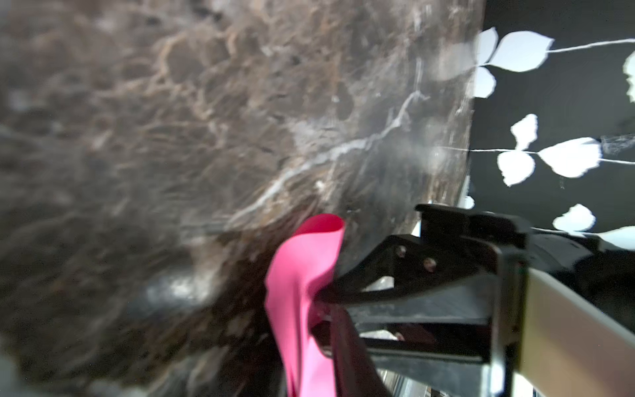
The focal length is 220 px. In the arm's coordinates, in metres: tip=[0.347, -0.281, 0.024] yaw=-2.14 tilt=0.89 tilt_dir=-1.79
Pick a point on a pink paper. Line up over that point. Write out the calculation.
Pink paper: pixel (303, 262)
Going straight down, the gripper lands at: (312, 318)
Error right in the picture ≈ -0.005 m
Error up in the picture ≈ 0.026 m
Picture right, in the arm's axes = (cos(yaw), sin(yaw)) = (cos(-2.14), sin(-2.14)) = (-0.539, -0.842)
Picture up, in the arm's axes = (-sin(yaw), cos(yaw)) = (0.842, -0.539)
Move = error right * picture right + error up * picture up = -0.005 * (-0.539, -0.842) + 0.026 * (0.842, -0.539) = (0.025, -0.010) m
Target = tip + move = (0.347, -0.281) + (0.025, -0.010) = (0.372, -0.291) m
Distance to move = sqrt(0.025^2 + (-0.010)^2) = 0.027 m
Lined up before the move (within 0.02 m)? 0.027 >= 0.02, so no
